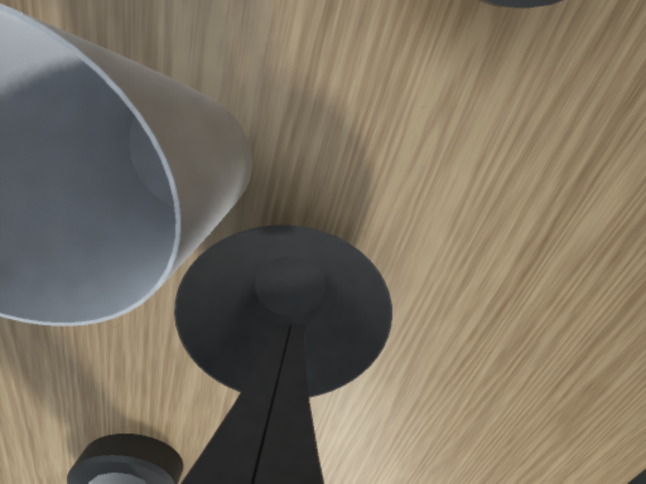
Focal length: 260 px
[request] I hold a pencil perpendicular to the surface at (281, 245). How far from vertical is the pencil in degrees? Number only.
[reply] 47
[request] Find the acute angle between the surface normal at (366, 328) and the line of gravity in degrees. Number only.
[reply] 51
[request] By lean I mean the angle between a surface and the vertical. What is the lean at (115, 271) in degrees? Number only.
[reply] 1
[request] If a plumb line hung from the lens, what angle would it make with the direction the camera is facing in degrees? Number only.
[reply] 23
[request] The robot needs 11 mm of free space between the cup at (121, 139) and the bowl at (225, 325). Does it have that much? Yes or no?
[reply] No
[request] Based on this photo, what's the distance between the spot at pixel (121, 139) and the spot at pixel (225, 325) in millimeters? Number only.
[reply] 118
